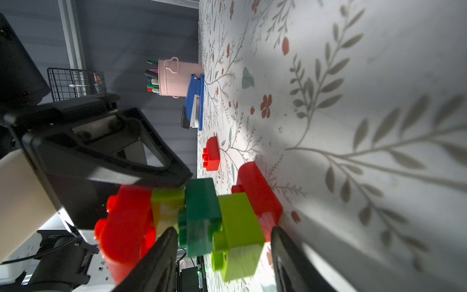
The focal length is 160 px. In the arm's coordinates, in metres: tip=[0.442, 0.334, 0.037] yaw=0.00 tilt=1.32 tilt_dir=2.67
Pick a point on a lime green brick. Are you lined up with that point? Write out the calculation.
Lime green brick: at (239, 240)
Going straight down, the gripper lands at: (227, 236)
Offset right in the picture ≈ 0.014 m
Offset up in the picture ≈ 0.005 m, after correcting for the viewing angle (in raw pixels, the point is below the landing spot)
Picture right, in the arm's axes = (cos(yaw), sin(yaw)) = (cos(0.00), sin(0.00)) = (1.000, 0.000)
Picture up, in the arm's axes = (-sin(yaw), cos(yaw)) = (0.000, 1.000)
Move = offset right × picture right + offset up × picture up = 0.014 × (1.000, 0.000) + 0.005 × (0.000, 1.000) = (0.014, 0.005) m
Target = tip + move = (0.442, 0.334) + (0.014, 0.005) = (0.456, 0.339) m
Distance to move = √(0.014² + 0.005²) = 0.015 m
Lined up (within 0.02 m)? 0.015 < 0.02, so yes
